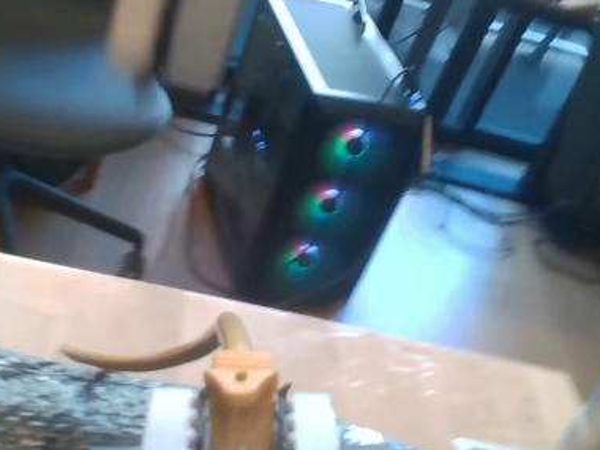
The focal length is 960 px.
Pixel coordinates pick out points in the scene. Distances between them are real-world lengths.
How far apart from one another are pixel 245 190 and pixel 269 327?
3.851 ft

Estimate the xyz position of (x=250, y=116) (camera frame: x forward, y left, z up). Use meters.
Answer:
(1.986, 0.103, 0.226)

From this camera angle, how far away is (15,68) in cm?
142.4

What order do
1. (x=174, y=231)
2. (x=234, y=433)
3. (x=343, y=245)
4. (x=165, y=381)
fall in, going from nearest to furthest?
(x=234, y=433)
(x=165, y=381)
(x=343, y=245)
(x=174, y=231)

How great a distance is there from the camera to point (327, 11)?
6.397 feet

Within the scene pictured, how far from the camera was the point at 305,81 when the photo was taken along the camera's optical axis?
66.70 inches

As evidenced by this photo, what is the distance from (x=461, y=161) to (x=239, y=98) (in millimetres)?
804

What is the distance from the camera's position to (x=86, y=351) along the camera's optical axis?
2.163 ft

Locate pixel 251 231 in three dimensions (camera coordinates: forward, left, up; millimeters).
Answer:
(1844, 92, -12)

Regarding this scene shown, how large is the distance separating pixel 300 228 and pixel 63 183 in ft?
1.632

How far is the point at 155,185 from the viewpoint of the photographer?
2103 millimetres

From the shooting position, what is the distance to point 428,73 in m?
2.060

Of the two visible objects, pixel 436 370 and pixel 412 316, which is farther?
pixel 412 316

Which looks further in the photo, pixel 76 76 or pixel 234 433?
pixel 76 76

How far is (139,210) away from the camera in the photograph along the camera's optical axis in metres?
2.012

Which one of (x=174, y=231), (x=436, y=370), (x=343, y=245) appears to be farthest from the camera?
(x=174, y=231)

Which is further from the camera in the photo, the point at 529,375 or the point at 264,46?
the point at 264,46

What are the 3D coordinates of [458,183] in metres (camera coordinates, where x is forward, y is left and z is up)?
(2.562, -0.418, 0.109)

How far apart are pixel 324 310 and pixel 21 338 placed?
132.8cm

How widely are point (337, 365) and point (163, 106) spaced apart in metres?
0.827

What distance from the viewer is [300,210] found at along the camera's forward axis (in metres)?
1.778

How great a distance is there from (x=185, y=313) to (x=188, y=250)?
1.224 metres

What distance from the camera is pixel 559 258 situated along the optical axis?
2.446 metres
